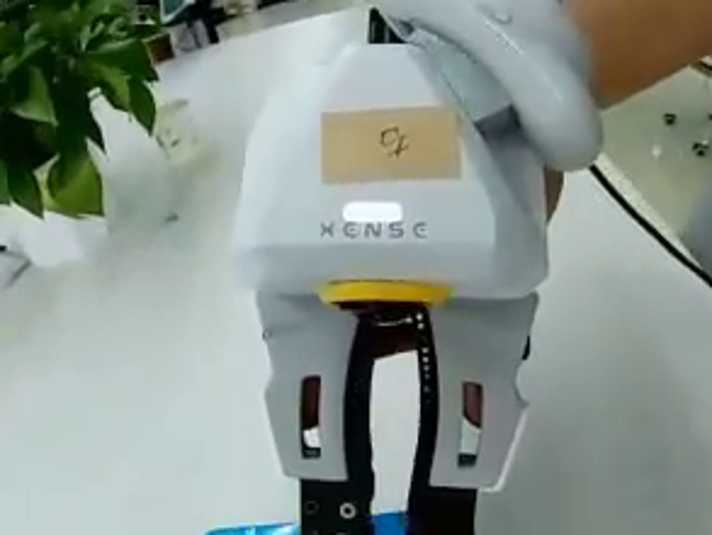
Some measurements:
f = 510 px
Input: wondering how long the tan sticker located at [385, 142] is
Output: I'd say 25 millimeters.
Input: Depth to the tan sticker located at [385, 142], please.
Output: About 89 millimeters from the camera.
